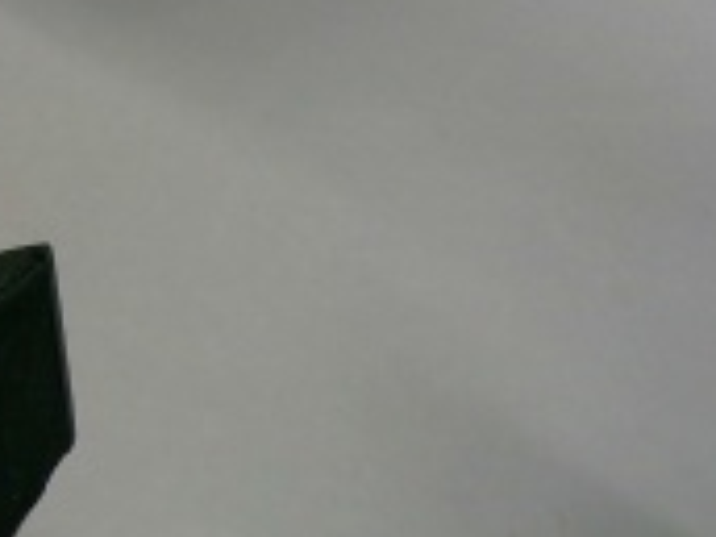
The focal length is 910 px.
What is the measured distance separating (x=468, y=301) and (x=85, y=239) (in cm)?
9.1

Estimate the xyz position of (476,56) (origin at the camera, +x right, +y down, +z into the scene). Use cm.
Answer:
(3.0, -5.4, 22.6)

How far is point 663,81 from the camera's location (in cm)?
20.9

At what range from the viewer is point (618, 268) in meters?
0.18

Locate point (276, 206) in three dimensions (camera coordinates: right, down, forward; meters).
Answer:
(-0.018, -0.014, 0.206)

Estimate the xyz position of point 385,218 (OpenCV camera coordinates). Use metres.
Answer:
(0.006, -0.011, 0.198)

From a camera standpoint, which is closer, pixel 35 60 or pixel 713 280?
pixel 713 280

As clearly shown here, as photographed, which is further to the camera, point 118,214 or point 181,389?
point 118,214

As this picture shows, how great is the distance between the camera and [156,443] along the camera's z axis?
17.4cm

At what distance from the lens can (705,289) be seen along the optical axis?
17.2cm

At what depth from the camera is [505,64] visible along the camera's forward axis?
0.22 metres

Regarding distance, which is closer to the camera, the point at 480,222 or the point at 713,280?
the point at 713,280

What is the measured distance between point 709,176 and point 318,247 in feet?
0.28

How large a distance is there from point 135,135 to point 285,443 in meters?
0.10

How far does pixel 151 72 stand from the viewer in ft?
0.81

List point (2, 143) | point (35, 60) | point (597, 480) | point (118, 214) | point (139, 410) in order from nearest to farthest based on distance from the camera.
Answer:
point (597, 480) → point (139, 410) → point (118, 214) → point (2, 143) → point (35, 60)

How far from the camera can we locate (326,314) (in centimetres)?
18.5

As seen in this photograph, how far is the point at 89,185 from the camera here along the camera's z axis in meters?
0.22

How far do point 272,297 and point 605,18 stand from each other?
0.11 meters

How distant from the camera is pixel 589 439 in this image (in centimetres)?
15.8

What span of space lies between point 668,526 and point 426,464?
4.2 centimetres

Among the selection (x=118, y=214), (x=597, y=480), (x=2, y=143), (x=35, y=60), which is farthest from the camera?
(x=35, y=60)
